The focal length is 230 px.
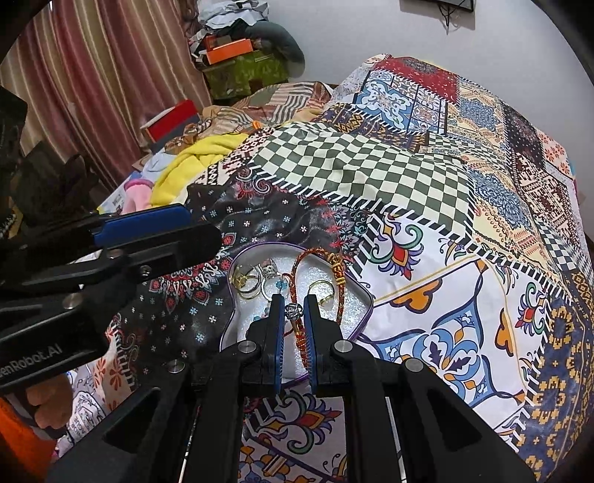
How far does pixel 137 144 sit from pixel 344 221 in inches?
65.73

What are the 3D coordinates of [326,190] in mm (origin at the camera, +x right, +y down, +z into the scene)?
(37, -56, 223)

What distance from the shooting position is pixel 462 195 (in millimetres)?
172

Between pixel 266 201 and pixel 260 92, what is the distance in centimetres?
98.8

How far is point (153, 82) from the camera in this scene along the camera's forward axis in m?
1.091

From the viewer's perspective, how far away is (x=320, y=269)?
147mm

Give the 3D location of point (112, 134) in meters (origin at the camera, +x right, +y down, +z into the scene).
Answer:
(-1.168, -0.733, 1.042)

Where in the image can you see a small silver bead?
[293, 311]

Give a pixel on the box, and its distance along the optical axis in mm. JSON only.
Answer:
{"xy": [366, 297], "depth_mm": 132}

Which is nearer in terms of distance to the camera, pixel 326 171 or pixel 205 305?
pixel 205 305

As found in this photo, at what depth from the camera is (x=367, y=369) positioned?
0.212ft

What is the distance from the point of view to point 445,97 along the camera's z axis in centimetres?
39.2

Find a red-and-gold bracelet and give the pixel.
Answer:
[336,269]

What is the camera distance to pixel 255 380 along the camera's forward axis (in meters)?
0.066

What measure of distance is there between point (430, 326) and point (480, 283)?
0.171 feet

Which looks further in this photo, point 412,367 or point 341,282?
point 341,282

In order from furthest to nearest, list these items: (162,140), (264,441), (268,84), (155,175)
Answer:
(268,84) → (162,140) → (155,175) → (264,441)

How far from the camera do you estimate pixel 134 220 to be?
4.02 inches

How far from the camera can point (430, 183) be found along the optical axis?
0.605 feet

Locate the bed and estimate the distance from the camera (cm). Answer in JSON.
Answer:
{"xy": [427, 178], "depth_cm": 18.8}

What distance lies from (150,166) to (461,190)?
0.833 metres
